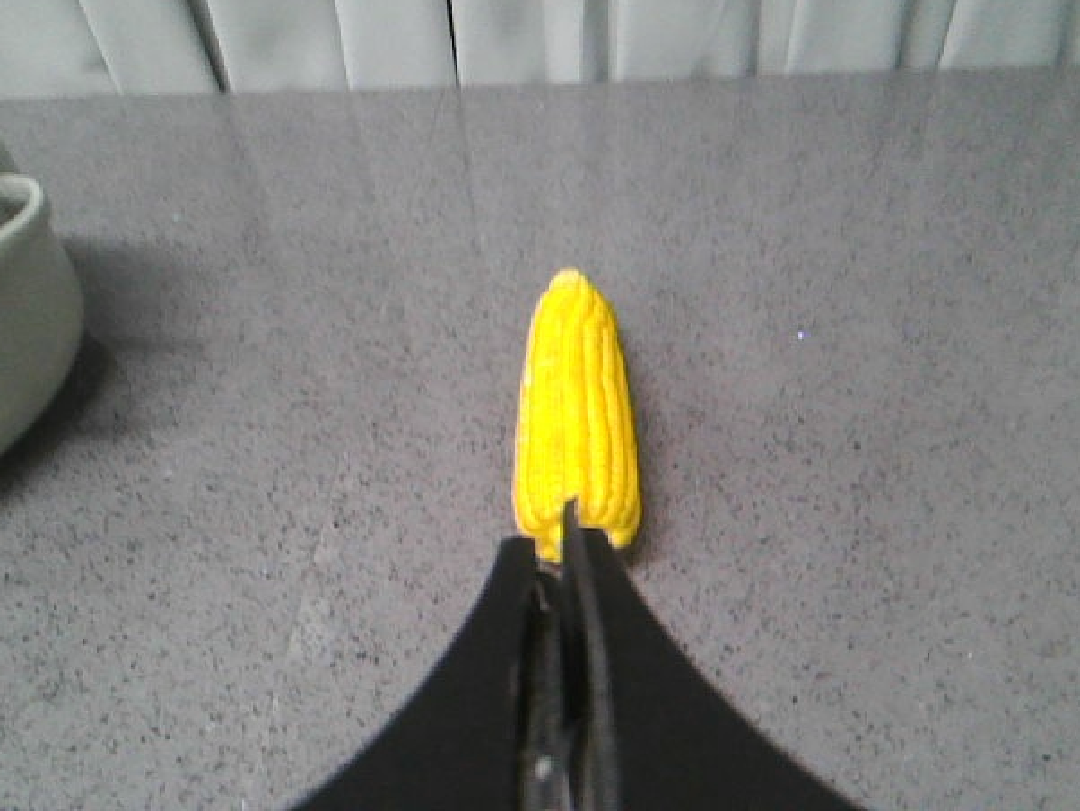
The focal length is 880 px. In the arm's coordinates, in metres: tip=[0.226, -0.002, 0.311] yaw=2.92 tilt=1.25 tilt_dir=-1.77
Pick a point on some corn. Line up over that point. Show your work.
Corn: at (574, 451)
Where the gripper would land: below the image
Gap right in the image ~ -0.002 m
Gap up in the image ~ 0.180 m
Image right, in the arm's axes = (cos(yaw), sin(yaw)) = (cos(2.92), sin(2.92)) = (-0.976, 0.220)
Image up, in the arm's axes = (-sin(yaw), cos(yaw)) = (-0.220, -0.976)
Move = gap right * image right + gap up * image up = -0.002 * (-0.976, 0.220) + 0.180 * (-0.220, -0.976) = (-0.038, -0.176) m
Goal = tip + move = (0.226, -0.002) + (-0.038, -0.176) = (0.188, -0.178) m
Distance to move = sqrt((-0.038)**2 + (-0.176)**2) = 0.180 m
Lined up before the move (within 0.02 m)? 0.180 >= 0.02, so no
